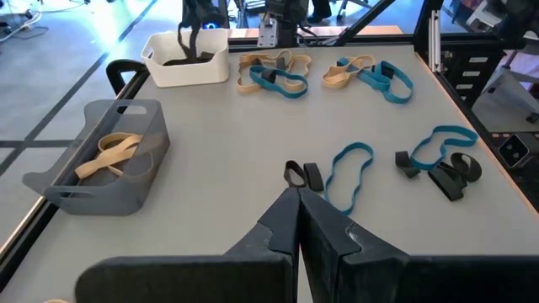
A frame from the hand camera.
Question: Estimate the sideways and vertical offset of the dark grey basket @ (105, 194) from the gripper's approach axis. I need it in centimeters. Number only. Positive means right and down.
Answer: -23.4, 12.0

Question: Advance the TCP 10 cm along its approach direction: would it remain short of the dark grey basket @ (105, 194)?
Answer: Yes.

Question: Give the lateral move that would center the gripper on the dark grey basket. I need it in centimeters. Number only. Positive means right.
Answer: -23.4

